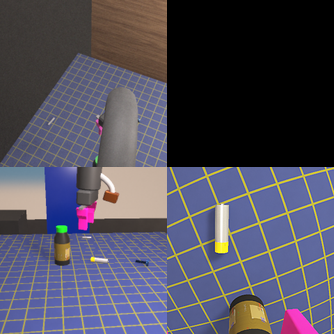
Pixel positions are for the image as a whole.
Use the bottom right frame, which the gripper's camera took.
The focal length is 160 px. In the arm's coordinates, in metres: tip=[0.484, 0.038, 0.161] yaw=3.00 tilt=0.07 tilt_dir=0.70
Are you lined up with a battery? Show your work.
Battery: pixel (221, 228)
Where the gripper would land: (228, 262)
Error right in the image ≈ -0.007 m
Error up in the image ≈ 0.041 m
Image right, in the arm's axes = (cos(yaw), sin(yaw)) = (cos(3.00), sin(3.00)) = (-0.990, 0.141)
Image up, in the arm's axes = (-sin(yaw), cos(yaw)) = (-0.141, -0.990)
Move = error right · image right + error up · image up = -0.007 · (-0.990, 0.141) + 0.041 · (-0.141, -0.990) = (0.001, -0.042) m
Target = tip + move = (0.484, 0.038) + (0.001, -0.042) = (0.485, -0.004) m
Length of the move = √(0.001² + (-0.042)²) = 0.042 m
Lined up (within 0.02 m)? 0.042 ≥ 0.02, so no
